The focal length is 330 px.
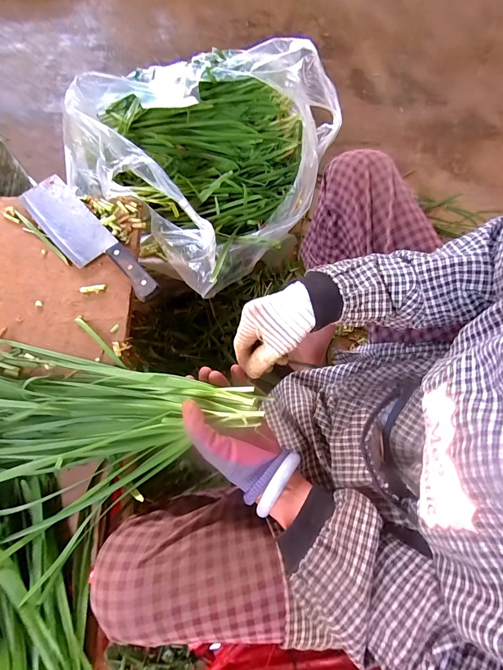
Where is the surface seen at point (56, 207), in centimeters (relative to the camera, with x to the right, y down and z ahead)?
(-29.9, -19.5, 50.6)

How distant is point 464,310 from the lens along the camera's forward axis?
0.354 meters

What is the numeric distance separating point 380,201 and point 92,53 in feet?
4.569

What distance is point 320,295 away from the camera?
1.138ft

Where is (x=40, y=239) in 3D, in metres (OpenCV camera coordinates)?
(-0.312, -0.141, 0.489)

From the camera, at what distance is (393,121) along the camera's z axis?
1161 mm

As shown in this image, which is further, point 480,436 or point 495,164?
point 495,164

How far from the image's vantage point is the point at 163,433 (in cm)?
36.6

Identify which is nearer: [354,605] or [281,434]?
[354,605]

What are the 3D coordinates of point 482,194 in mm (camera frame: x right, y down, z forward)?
(736, -448, 1052)

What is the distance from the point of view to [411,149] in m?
1.086

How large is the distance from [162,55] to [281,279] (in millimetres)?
1136

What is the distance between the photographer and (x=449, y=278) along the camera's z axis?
34.3 cm

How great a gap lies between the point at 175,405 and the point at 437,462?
25.4cm

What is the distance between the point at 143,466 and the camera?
36.2 centimetres

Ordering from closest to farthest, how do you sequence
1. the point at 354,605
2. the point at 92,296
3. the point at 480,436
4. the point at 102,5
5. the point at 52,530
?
the point at 480,436, the point at 354,605, the point at 52,530, the point at 92,296, the point at 102,5

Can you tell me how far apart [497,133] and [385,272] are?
4.004 ft

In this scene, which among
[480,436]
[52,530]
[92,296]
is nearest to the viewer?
[480,436]

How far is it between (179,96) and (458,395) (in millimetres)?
669

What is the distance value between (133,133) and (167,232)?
0.824 feet

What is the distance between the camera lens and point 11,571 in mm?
325

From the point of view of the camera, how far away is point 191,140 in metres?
0.654
